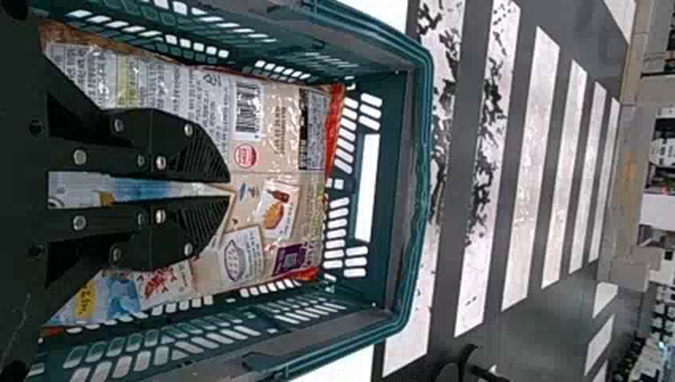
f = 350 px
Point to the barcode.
(247, 110)
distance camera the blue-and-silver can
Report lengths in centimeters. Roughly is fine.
not found
